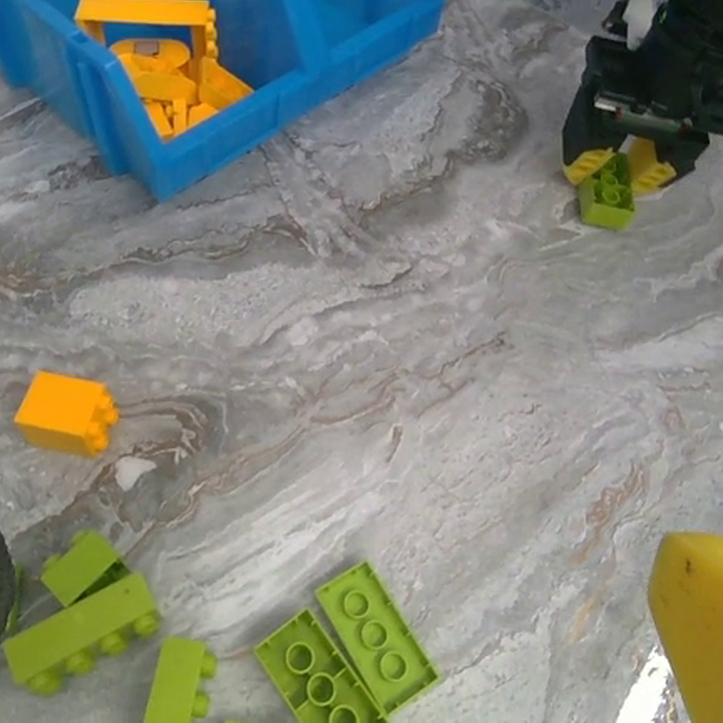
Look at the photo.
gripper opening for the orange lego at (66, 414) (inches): 1.9
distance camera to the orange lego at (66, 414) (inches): 13.6
